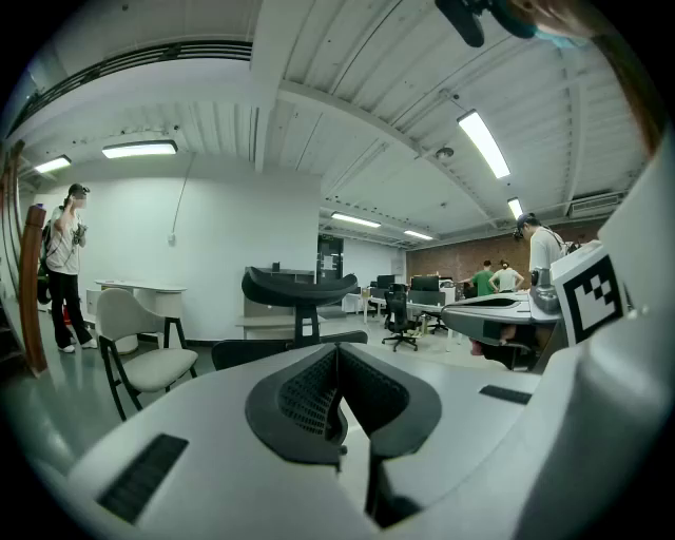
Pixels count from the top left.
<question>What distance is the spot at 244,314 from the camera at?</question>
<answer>1.72 metres</answer>
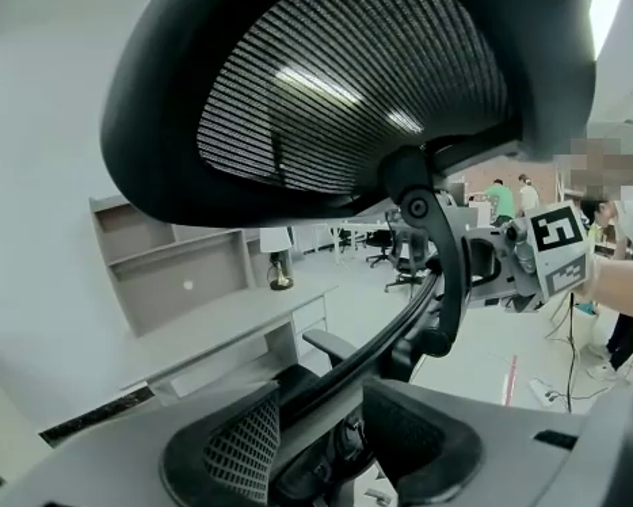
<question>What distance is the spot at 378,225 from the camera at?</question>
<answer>2.92 metres</answer>
